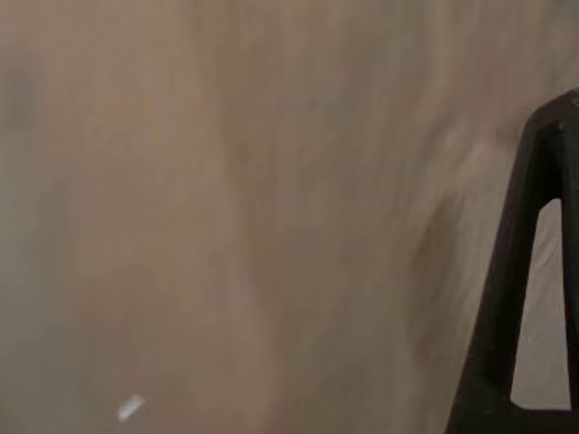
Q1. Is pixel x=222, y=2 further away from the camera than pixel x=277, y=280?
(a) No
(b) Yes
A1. (a)

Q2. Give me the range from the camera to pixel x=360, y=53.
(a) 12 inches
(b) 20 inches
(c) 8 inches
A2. (a)

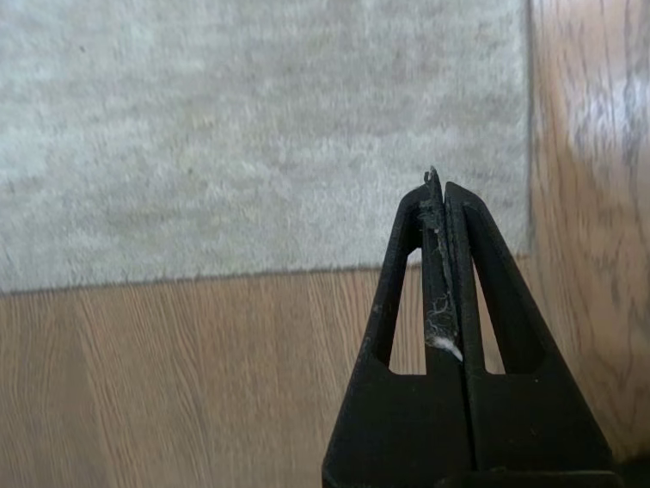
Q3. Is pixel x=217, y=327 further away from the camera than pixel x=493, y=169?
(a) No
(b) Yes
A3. (b)

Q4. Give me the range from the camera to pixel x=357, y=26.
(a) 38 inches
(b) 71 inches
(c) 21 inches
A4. (c)

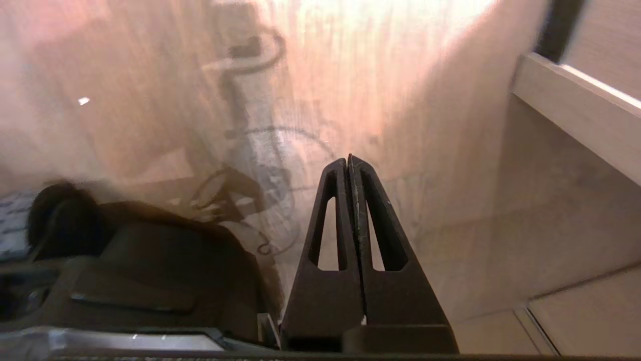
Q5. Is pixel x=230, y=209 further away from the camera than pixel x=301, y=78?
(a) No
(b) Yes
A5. (b)

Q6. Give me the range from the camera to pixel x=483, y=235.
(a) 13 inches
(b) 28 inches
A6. (b)

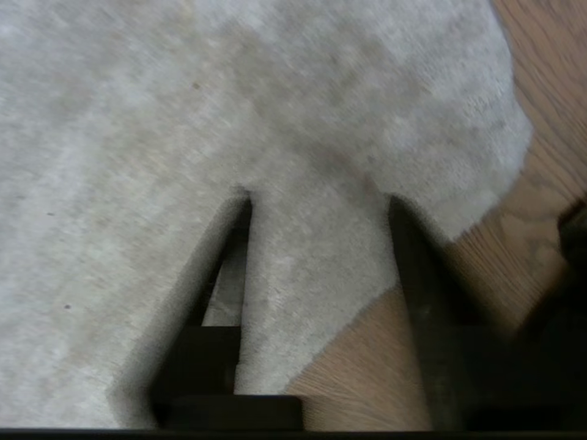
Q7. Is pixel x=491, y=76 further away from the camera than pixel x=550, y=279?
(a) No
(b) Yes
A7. (a)

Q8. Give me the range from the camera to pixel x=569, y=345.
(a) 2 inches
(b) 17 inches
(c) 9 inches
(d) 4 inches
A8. (b)

